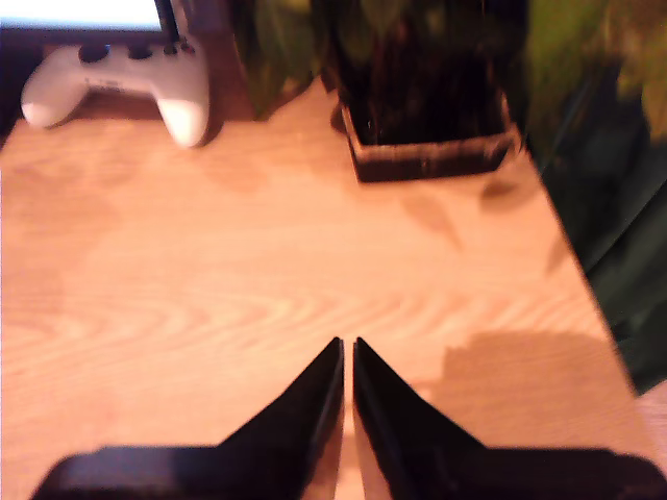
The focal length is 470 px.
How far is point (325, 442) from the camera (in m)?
0.093
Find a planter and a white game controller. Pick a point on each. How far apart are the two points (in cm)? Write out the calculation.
Planter: at (427, 160), depth ≈ 36.4 cm
White game controller: at (170, 73), depth ≈ 38.9 cm
Offset across the image ≈ 21.9 cm
Depth offset = 38.9 - 36.4 = 2.5 cm
Total distance = √(offset across the image² + depth offset²) = √(21.9² + 2.5²) = 22.0 cm
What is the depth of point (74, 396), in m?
0.291
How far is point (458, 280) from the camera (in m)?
0.340
